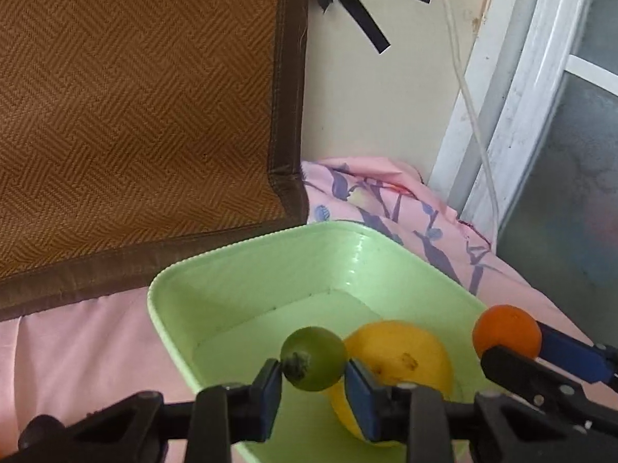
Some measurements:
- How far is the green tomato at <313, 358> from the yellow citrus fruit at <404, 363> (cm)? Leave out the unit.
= 4.8
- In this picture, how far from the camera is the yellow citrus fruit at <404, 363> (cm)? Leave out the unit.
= 16.9
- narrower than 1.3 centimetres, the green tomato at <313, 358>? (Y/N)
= N
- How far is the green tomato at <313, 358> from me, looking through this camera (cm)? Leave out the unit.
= 14.5
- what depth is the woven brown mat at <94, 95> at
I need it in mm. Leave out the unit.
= 235
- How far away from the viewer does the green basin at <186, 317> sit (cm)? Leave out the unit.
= 21.8
